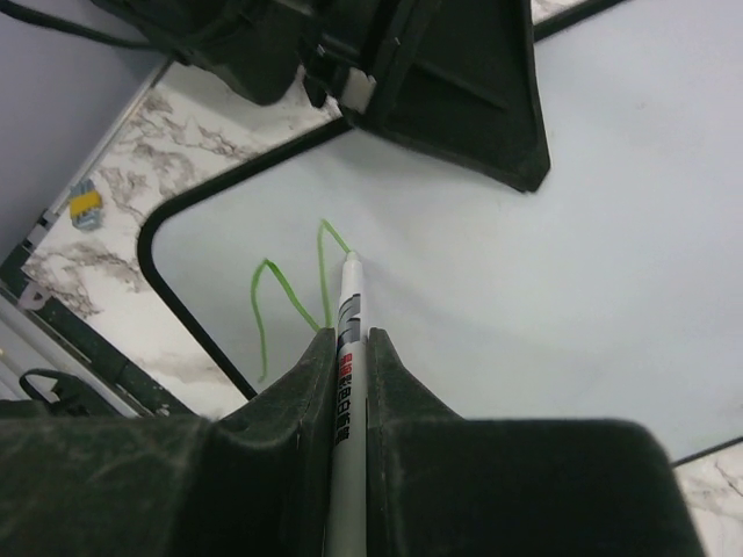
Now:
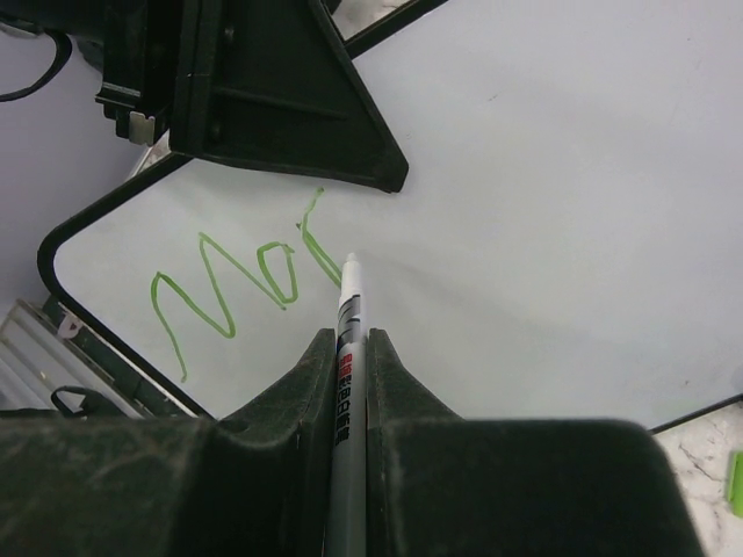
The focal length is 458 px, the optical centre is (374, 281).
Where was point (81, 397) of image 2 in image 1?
[53, 381]
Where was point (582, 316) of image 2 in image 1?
[677, 336]
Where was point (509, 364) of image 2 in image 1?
[594, 381]
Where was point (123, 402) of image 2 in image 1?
[104, 387]
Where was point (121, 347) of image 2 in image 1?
moved
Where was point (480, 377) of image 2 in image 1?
[563, 393]
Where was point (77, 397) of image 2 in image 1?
[48, 381]
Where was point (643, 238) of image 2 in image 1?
out of view
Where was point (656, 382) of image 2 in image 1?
[715, 403]
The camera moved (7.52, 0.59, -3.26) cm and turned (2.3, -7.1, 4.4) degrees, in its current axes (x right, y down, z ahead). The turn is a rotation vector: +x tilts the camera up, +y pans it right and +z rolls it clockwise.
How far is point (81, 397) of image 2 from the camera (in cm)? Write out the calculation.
In image 1: (53, 381)
Lens distortion: small
Corrected for the turn = (53, 381) rotated by (-2.3, 7.1, -4.4) degrees = (137, 413)
Parallax in x = 137 − 81 = 56 px
Pixels from centre = 137 − 374 = -237 px
Depth = (focal length × move right − pixels from centre × move ahead) ÷ parallax = (458 × 7.52 − (-237) × (-3.26)) ÷ 56 = (3444.16 − 772.62) ÷ 56 = 2671.54 ÷ 56 = 47.7 cm
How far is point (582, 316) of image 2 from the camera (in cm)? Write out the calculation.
In image 1: (677, 336)
Lens distortion: small
Corrected for the turn = (677, 336) rotated by (-2.3, 7.1, -4.4) degrees = (773, 333)
Parallax in x = 773 − 582 = 191 px
Pixels from centre = 773 − 374 = 399 px
Depth = (focal length × move right − pixels from centre × move ahead) ÷ parallax = (458 × 7.52 − 399 × (-3.26)) ÷ 191 = (3444.16 − (-1300.74)) ÷ 191 = 4744.9 ÷ 191 = 24.8 cm
